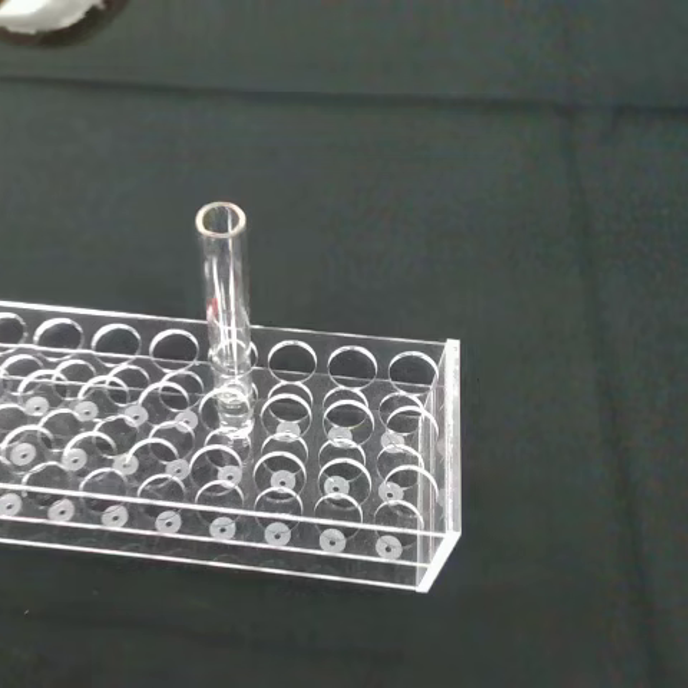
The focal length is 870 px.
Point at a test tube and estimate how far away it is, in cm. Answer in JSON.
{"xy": [221, 221], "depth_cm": 28.9}
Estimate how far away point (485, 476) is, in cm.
39.8
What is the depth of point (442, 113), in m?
0.519
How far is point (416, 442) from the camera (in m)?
0.404
